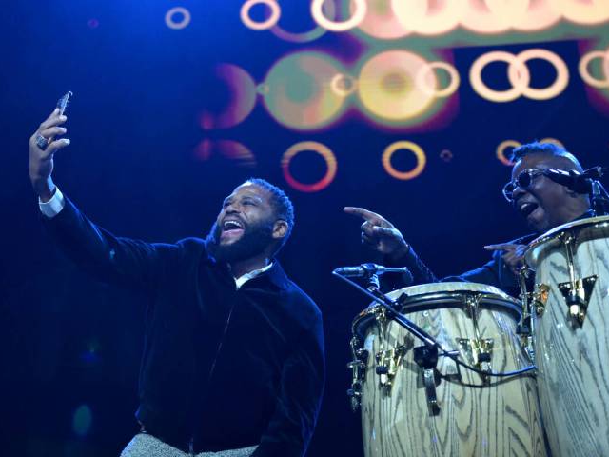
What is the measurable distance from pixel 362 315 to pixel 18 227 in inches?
96.4

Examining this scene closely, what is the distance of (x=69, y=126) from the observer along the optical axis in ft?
14.8

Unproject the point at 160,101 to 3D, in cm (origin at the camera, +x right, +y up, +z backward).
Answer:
(-91, 81, -458)

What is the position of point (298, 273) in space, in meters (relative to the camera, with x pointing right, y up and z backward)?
(-0.04, -0.28, -4.42)

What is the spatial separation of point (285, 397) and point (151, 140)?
1.99m

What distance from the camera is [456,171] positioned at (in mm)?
4453

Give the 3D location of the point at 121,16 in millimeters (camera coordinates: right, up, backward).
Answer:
(-1181, 1365, -4657)

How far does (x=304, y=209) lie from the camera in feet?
14.6

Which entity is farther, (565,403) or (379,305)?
(379,305)

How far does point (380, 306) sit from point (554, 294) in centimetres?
68

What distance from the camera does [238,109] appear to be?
4549 mm

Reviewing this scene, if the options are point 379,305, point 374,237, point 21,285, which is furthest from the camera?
point 21,285

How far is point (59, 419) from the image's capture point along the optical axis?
396cm

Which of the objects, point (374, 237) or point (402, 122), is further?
point (402, 122)

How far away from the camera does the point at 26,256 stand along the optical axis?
4.26 m

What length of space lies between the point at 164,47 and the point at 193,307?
1982 mm

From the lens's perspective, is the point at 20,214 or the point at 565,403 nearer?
the point at 565,403

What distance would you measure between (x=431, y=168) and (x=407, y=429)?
2309mm

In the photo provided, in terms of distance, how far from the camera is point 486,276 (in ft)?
12.3

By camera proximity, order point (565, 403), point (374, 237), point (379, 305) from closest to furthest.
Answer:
point (565, 403)
point (379, 305)
point (374, 237)

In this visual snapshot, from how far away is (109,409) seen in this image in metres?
3.99

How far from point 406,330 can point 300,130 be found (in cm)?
218

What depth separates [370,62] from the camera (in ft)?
15.0
